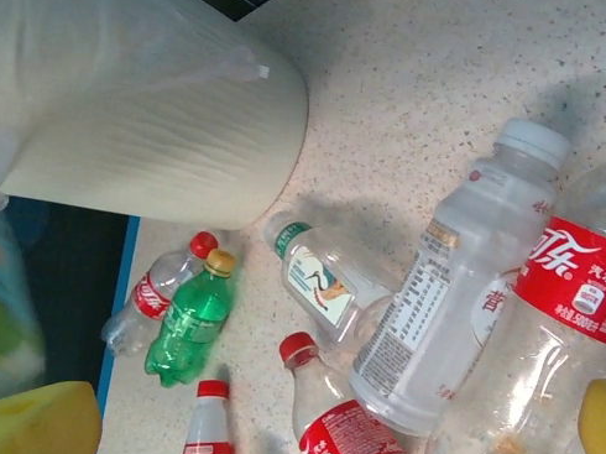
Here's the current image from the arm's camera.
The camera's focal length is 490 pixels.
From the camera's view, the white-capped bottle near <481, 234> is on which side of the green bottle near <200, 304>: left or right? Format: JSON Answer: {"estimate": "right"}
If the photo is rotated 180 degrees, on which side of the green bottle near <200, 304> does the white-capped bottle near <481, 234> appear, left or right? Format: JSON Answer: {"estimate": "left"}
